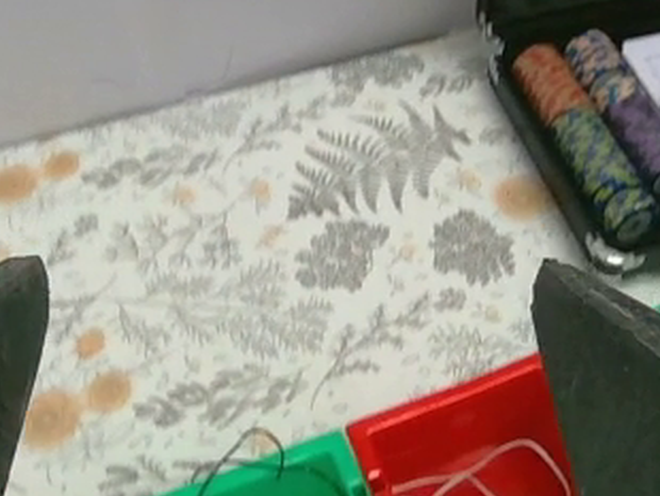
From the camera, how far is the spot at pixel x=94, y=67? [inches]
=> about 24.6 in
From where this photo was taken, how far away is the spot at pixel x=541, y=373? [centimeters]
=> about 45.3 cm
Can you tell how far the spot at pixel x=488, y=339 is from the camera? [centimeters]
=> about 55.1 cm
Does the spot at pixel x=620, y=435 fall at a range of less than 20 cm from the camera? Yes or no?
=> yes
